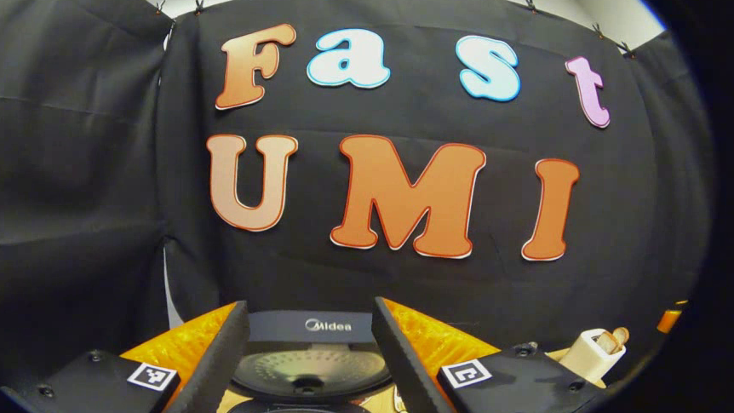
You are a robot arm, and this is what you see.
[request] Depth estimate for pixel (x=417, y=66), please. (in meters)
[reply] roughly 0.653 m
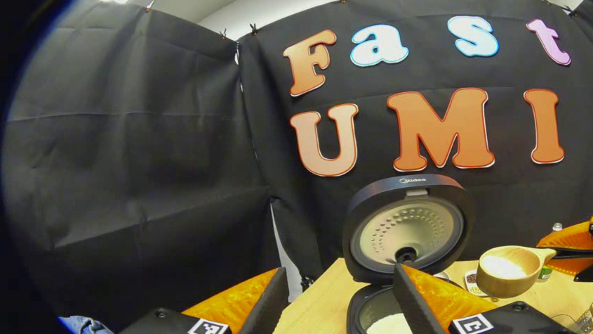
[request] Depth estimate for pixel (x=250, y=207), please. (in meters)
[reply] roughly 1.032 m
